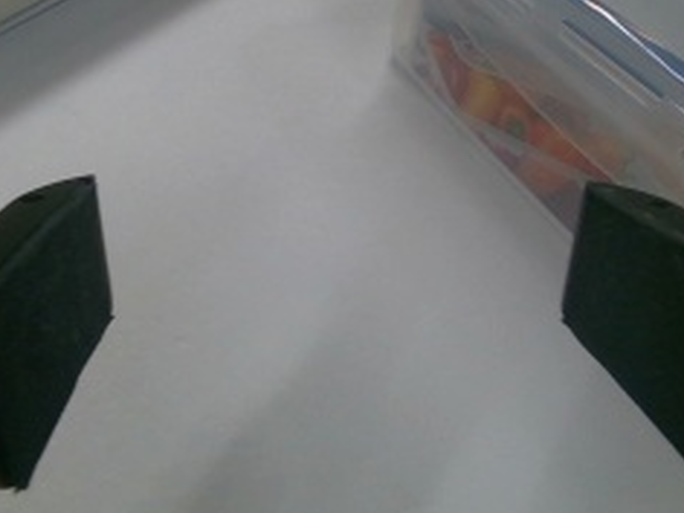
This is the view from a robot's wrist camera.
Judging from the image, how far is the surface at x=137, y=424 from the surface at x=424, y=155?
A. 7.3 centimetres B. 2.5 centimetres C. 4.3 centimetres D. 12.3 centimetres
=> D
Find the distance between the surface at x=621, y=326 and the surface at x=560, y=27.
A. 4.6 centimetres B. 1.3 centimetres C. 8.8 centimetres D. 2.4 centimetres
=> C
Give me the depth of the surface at x=502, y=244.
A. 36.2 centimetres B. 19.3 centimetres
=> B
Tell me the distance from the camera to the surface at x=621, y=326.
A. 16.8 centimetres B. 9.9 centimetres
=> B
Given the surface at x=407, y=256 and the surface at x=560, y=27, return the one closer to the camera.
A. the surface at x=407, y=256 B. the surface at x=560, y=27
=> B
What distance is the surface at x=137, y=424 from the camera at?
A. 64.9 centimetres B. 135.1 centimetres C. 31.2 centimetres D. 15.0 centimetres
=> D
Is the surface at x=424, y=155 more in the foreground than the surface at x=311, y=465?
A. No B. Yes
=> A
